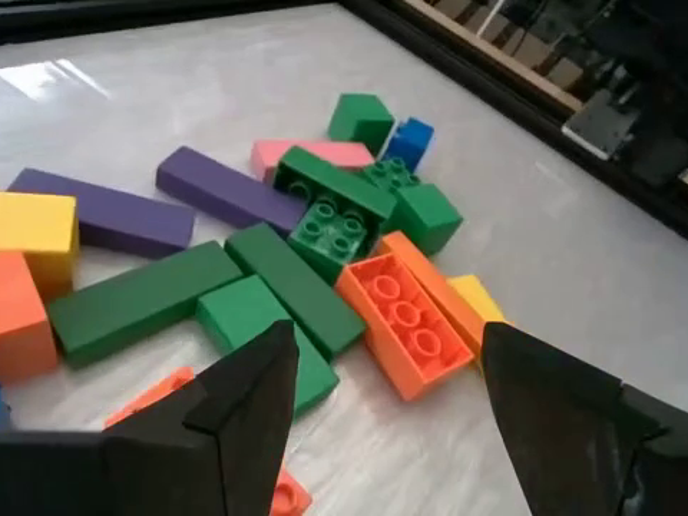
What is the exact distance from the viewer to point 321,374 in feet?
0.608

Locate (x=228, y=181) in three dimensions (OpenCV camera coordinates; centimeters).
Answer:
(-6.0, -4.0, 23.9)

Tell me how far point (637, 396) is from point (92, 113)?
28.6 centimetres

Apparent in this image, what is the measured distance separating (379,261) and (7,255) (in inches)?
5.89

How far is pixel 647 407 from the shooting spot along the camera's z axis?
6.5 centimetres

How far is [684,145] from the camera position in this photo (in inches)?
15.31

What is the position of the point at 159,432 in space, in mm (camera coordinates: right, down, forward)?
(-24, 22, 58)

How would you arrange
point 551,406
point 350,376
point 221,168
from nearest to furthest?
point 551,406
point 350,376
point 221,168

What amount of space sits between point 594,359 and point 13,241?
0.961 ft

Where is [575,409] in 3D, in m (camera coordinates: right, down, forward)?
(0.034, 0.022, 0.068)

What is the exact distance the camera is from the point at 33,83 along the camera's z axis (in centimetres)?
25.9

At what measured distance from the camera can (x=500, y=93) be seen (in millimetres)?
451

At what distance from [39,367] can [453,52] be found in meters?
0.469

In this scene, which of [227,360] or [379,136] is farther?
[379,136]

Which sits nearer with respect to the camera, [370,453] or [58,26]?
[370,453]

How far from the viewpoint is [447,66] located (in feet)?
1.532

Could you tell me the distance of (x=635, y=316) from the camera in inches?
12.41

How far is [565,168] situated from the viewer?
427 mm

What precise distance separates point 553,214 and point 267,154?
232 millimetres

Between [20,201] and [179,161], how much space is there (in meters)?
0.080

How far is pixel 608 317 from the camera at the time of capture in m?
0.303

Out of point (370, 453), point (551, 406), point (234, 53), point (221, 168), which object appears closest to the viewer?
point (551, 406)
